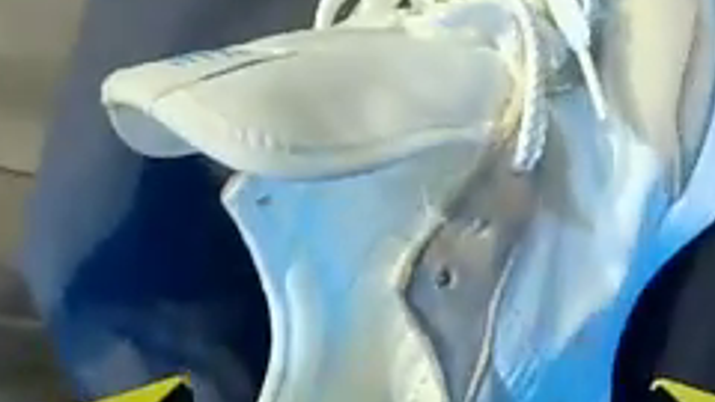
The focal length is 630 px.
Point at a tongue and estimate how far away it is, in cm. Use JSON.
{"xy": [305, 102], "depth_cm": 11.1}
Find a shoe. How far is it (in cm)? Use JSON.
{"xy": [496, 129], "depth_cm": 13.9}
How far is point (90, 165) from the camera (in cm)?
60.5
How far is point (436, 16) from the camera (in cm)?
14.6
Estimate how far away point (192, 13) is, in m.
0.496
